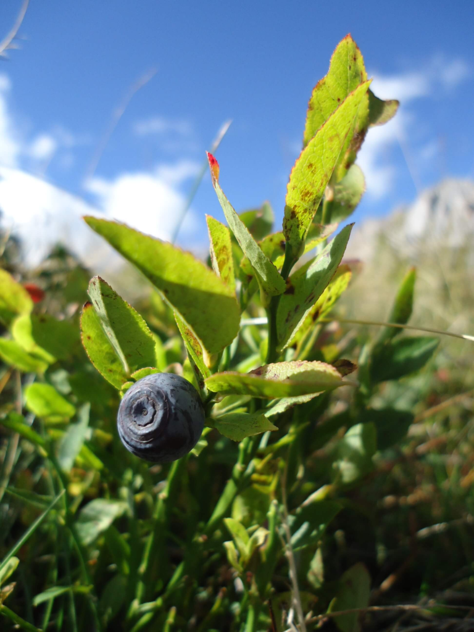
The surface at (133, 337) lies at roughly 0.06 metres from the camera.
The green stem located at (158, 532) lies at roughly 0.08 metres from the camera.
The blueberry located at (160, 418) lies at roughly 0.06 metres from the camera.
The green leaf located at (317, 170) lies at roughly 0.06 metres from the camera.
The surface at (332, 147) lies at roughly 0.06 metres from the camera.
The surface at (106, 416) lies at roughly 0.10 metres from the camera.
